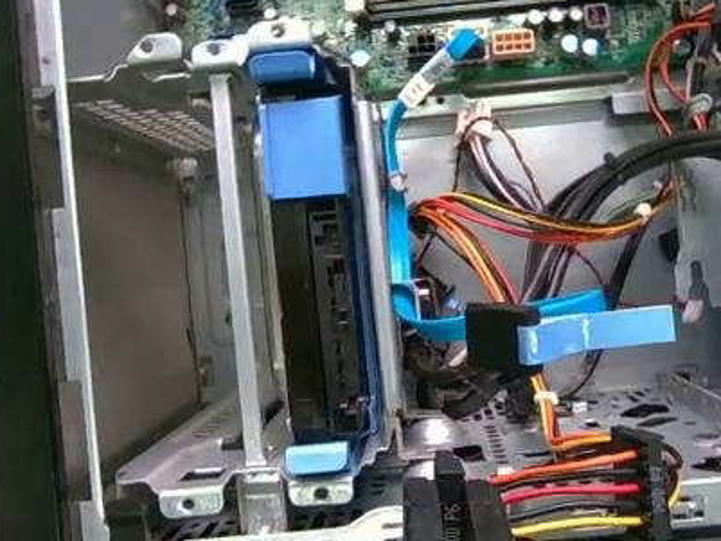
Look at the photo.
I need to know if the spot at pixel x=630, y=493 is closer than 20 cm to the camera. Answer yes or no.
Yes
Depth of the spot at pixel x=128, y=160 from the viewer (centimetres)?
28.9 cm
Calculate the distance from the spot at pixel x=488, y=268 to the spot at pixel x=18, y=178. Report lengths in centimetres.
16.5 cm
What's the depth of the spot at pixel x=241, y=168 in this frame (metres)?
0.201 m
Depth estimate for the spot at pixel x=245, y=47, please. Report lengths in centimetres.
19.3 cm
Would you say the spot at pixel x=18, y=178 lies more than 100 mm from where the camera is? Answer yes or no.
Yes
